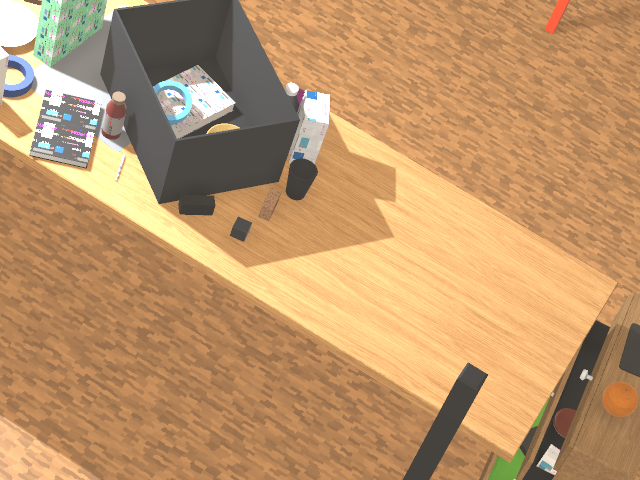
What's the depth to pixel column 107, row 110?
Depth: 13.3 feet.

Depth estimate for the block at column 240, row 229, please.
I'd say 13.1 feet.

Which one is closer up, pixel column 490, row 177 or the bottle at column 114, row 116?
The bottle at column 114, row 116.

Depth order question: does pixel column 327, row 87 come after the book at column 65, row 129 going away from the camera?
yes

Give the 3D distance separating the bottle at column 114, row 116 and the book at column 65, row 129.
They're about 0.4 feet apart.

